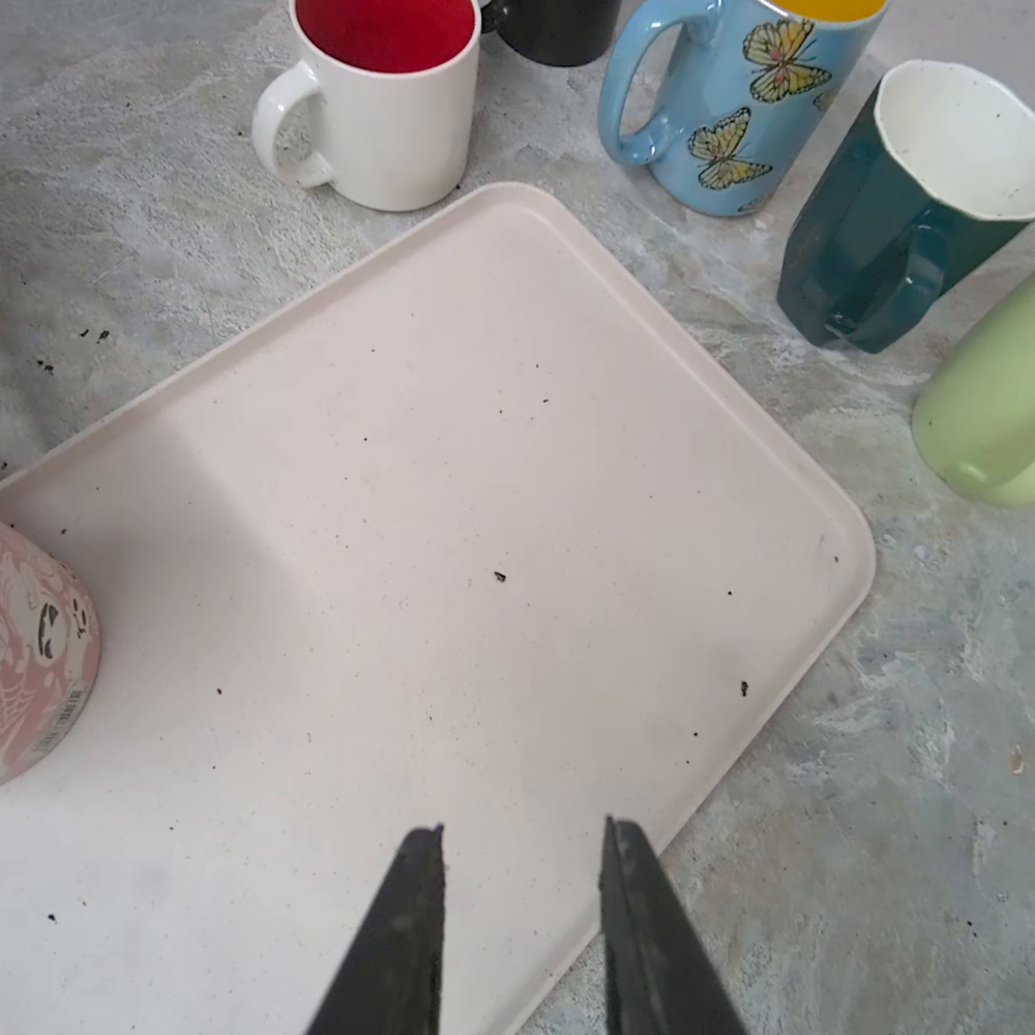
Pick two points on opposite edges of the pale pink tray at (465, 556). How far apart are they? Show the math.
True size ~ 27.7 cm
Edges: (70, 441), (576, 955)
Size in the image = sqrt((576 - 70)**2 + (955 - 441)**2) = 721 px
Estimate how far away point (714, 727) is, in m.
0.294
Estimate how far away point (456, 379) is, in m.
0.338
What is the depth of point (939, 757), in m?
0.308
